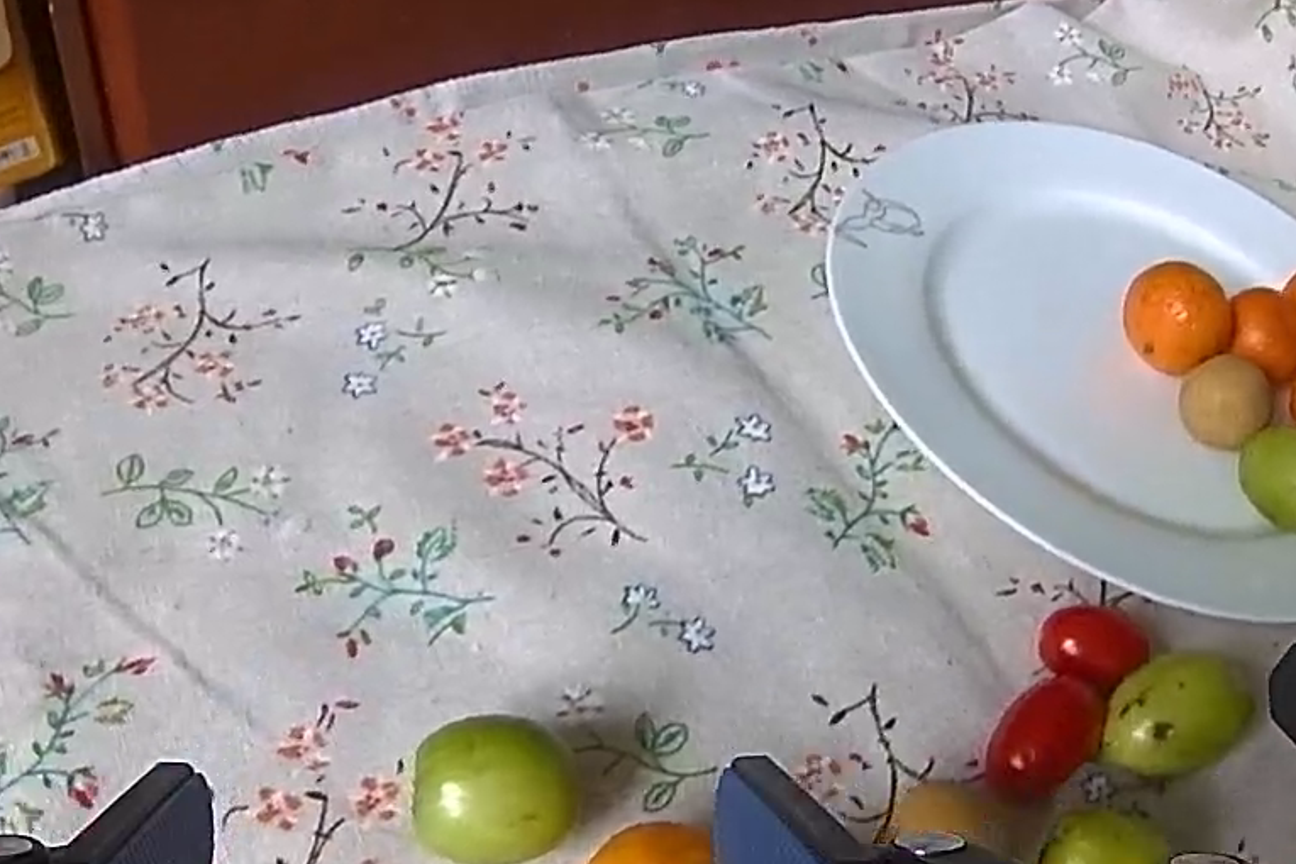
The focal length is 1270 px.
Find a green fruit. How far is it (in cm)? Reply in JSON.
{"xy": [488, 783], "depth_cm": 22.6}
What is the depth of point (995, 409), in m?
0.32
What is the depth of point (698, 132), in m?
0.39
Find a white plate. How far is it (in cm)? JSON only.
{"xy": [988, 248], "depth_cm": 36.1}
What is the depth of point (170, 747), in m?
0.26
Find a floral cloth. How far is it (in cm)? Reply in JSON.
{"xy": [273, 454], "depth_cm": 31.5}
